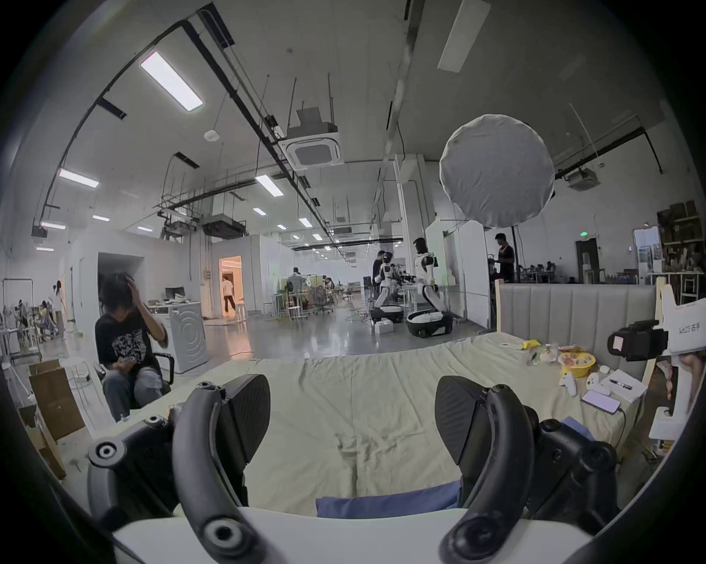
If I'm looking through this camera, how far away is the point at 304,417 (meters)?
Roughly 0.63 m.

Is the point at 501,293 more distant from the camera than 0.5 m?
Yes.

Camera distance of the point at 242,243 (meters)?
Roughly 7.00 m.

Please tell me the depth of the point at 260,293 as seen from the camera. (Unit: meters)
Roughly 6.92 m.

